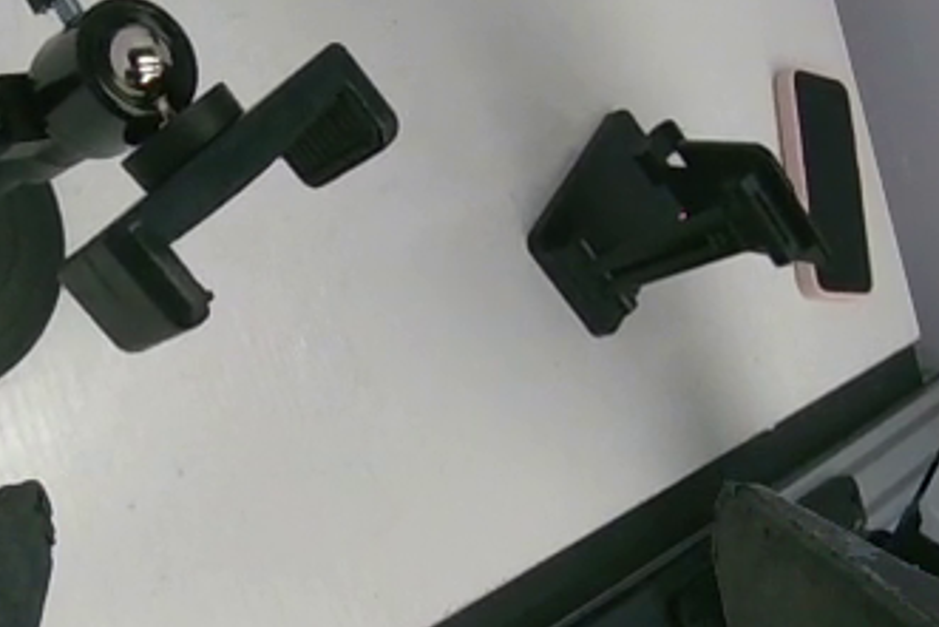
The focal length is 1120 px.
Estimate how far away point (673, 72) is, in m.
0.641
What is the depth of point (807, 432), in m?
0.690
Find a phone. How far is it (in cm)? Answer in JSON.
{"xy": [818, 126], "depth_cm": 71.9}
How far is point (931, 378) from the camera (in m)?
0.827
